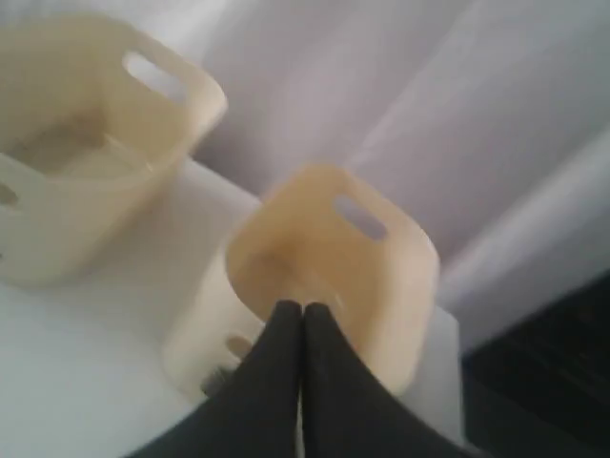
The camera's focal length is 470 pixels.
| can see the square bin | Y. |
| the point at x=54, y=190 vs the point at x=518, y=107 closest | The point at x=54, y=190. |
